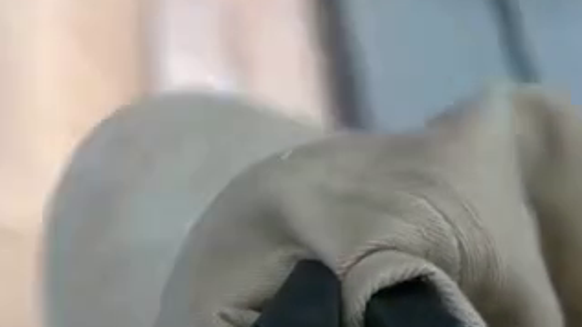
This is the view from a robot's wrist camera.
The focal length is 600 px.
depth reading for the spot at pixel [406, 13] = 193.3 centimetres
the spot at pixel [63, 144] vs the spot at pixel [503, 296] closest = the spot at pixel [503, 296]
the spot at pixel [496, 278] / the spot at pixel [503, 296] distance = 0.4 centimetres
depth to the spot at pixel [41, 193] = 37.4 centimetres
